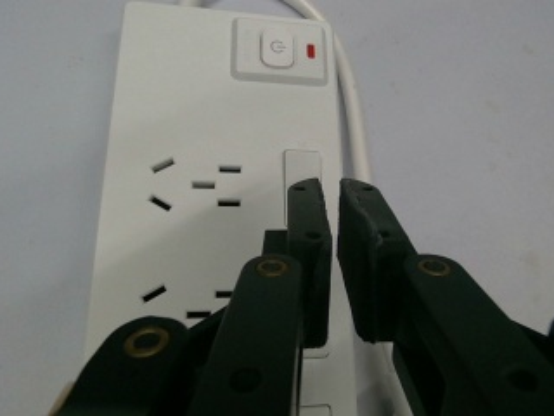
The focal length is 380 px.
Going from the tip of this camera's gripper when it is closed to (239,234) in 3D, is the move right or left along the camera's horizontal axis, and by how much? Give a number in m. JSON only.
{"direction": "left", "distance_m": 0.031}

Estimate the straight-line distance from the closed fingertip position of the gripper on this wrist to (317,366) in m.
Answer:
0.04

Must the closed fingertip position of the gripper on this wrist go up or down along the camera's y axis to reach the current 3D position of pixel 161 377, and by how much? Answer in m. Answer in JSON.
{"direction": "down", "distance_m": 0.016}

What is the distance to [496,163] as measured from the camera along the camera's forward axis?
17.6 centimetres

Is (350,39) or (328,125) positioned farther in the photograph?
(350,39)

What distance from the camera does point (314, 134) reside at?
0.14 m

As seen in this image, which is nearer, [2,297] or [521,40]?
[2,297]

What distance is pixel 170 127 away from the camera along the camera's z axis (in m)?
0.14

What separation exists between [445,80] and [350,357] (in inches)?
5.67

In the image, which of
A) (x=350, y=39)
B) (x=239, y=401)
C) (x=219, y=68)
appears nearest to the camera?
(x=239, y=401)

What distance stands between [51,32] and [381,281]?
17.8 cm

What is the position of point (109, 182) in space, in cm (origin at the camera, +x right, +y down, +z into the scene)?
(-5.6, -0.8, 13.1)

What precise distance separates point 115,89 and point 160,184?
40 millimetres

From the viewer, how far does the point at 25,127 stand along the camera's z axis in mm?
159

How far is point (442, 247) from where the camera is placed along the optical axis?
0.16 meters

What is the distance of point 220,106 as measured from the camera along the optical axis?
14.2 cm

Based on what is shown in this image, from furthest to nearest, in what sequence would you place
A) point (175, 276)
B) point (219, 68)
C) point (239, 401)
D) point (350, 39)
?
point (350, 39) → point (219, 68) → point (175, 276) → point (239, 401)

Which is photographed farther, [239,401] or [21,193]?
[21,193]

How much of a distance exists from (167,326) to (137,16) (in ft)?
0.43

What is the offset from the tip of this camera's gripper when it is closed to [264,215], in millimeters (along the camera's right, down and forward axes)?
(-22, -5, 20)

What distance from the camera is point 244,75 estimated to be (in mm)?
145

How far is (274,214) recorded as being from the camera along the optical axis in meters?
0.13

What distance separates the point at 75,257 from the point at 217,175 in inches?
2.52

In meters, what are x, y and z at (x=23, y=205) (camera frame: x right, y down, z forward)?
(-0.097, -0.001, 0.151)

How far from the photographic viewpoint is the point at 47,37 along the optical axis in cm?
17.0

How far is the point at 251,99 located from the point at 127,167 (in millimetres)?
51

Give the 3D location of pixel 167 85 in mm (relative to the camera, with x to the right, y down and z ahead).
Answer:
(-40, -45, 142)
